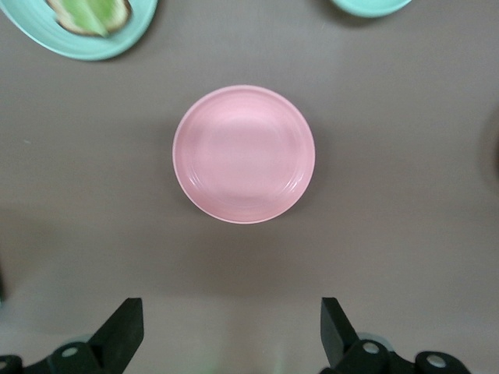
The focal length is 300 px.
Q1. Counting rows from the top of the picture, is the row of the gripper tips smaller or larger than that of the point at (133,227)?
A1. Larger

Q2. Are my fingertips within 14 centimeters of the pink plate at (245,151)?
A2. No

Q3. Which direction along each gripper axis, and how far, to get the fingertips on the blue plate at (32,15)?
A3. Left 26.3 centimeters, up 25.9 centimeters, forward 23.2 centimeters

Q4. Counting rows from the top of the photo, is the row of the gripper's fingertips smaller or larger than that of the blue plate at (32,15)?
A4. Larger

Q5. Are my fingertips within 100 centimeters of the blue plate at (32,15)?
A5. Yes

